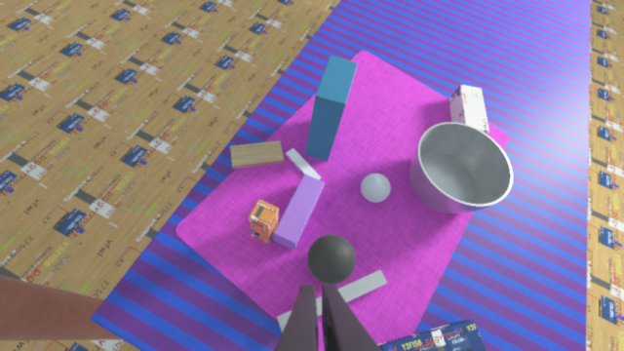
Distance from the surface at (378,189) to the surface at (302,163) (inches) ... 4.5
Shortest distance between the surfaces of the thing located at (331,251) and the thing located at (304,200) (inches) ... 0.7
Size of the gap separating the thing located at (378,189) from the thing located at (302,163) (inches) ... 2.3
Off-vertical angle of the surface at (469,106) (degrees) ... 90
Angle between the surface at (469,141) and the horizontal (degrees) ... 80
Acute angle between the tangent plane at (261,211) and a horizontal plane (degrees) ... 0
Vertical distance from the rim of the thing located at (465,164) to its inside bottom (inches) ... 2.2
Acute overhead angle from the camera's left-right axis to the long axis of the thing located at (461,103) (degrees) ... 82
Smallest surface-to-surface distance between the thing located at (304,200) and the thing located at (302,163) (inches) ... 0.2
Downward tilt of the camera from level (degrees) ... 61
